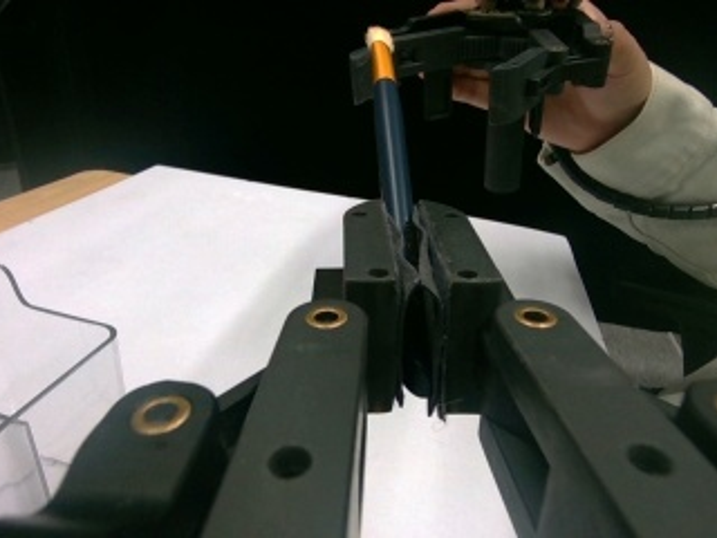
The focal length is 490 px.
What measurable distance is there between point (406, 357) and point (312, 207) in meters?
0.460

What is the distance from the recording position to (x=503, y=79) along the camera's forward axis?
0.645 feet

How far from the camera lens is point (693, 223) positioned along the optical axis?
0.332m

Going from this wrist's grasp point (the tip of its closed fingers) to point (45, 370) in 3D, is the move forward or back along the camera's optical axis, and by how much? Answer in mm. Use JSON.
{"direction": "forward", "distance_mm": 86}

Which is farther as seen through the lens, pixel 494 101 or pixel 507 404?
pixel 494 101

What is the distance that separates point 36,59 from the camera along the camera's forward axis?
46.63 inches

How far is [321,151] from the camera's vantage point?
0.909m

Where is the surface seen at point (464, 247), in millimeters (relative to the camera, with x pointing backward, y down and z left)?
(-93, -4, -20)

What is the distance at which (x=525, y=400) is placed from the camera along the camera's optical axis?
65mm

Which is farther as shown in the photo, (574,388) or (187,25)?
(187,25)

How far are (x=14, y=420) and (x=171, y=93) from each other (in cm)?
102.2

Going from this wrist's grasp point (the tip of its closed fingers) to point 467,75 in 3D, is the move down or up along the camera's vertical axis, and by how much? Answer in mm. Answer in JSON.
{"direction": "up", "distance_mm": 115}

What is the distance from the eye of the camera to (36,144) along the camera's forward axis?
4.198 feet

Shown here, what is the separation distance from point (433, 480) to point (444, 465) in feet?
0.040

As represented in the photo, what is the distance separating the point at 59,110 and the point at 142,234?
998mm

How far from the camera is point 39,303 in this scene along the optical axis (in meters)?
0.337

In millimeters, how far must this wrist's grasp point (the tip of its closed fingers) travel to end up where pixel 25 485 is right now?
136

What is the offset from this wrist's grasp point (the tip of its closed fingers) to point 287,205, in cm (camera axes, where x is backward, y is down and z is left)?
(-43.2, -6.6, 8.4)

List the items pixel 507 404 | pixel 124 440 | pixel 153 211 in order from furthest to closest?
pixel 153 211 > pixel 507 404 > pixel 124 440

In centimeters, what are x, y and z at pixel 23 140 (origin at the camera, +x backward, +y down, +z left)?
(-129.6, -34.2, 88.7)

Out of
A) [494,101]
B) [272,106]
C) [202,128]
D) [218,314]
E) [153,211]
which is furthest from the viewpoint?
[202,128]

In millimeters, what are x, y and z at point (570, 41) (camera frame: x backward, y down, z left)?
(-251, -119, -111)

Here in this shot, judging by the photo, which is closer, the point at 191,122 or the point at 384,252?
the point at 384,252

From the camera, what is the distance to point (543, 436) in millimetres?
60

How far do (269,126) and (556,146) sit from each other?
0.706 m

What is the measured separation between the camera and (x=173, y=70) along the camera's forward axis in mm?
1008

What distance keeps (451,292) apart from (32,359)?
0.609ft
